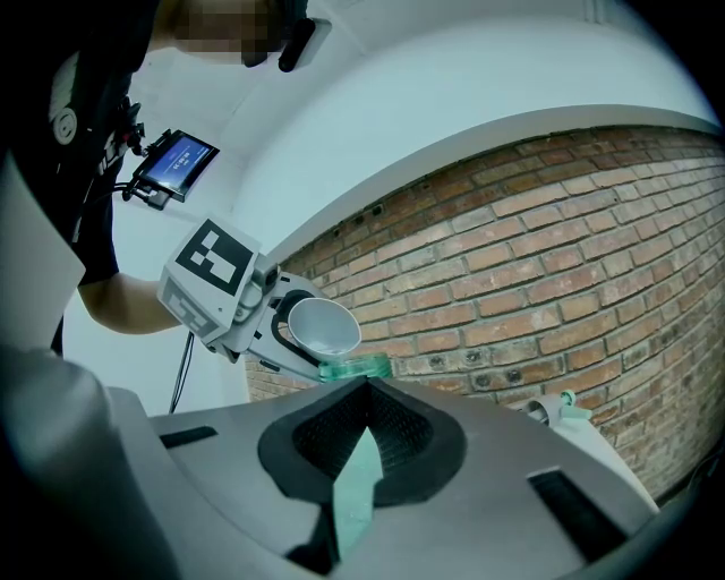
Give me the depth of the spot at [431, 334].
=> around 43.4 cm
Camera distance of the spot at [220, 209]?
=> around 128.8 cm
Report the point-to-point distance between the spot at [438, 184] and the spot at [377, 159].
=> around 20.5 cm
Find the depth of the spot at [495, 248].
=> around 36.9 cm
